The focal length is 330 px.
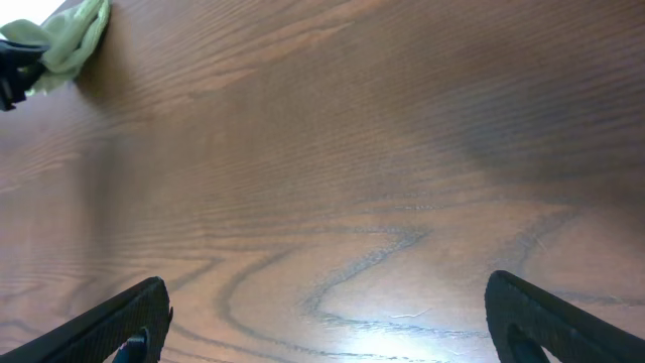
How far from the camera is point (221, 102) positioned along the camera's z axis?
0.345 m

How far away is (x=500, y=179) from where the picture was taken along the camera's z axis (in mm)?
201

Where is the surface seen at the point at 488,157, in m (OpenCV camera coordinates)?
(0.107, -0.014, 0.207)

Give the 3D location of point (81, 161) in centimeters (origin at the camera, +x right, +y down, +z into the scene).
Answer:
(-35.5, -2.7, 48.2)

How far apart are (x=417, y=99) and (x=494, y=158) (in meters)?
0.067

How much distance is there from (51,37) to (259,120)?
40.6 cm

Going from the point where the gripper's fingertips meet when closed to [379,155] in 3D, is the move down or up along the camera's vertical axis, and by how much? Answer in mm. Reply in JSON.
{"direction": "up", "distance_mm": 53}

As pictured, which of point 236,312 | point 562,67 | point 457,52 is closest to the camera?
point 562,67

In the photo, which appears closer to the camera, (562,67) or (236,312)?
(562,67)

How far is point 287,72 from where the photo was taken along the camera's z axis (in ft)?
0.998

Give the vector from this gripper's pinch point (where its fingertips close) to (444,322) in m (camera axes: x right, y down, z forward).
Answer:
(0.079, 0.055, 0.110)

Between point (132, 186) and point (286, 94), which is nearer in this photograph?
point (286, 94)

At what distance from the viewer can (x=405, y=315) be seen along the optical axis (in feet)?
0.714

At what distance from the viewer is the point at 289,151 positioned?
0.288 metres

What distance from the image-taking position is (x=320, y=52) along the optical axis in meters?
0.287

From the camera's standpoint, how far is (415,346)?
0.693 ft

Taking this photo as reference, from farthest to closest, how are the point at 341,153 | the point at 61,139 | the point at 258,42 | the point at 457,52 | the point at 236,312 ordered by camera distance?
the point at 61,139
the point at 258,42
the point at 236,312
the point at 341,153
the point at 457,52

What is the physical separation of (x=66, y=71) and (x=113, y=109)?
4.01 inches

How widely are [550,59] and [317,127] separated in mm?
165

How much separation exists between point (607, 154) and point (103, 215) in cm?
51.3

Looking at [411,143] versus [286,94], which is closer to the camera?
[411,143]

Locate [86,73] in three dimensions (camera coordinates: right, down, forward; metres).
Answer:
(-0.375, -0.172, 0.521)

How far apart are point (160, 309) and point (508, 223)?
0.190 metres

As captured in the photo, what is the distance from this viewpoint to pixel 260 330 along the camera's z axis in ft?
0.903

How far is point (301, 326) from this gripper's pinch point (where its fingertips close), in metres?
0.180

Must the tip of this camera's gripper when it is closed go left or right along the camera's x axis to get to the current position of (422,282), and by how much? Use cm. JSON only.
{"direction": "right", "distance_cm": 6.8}

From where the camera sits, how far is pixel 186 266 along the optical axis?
332 mm
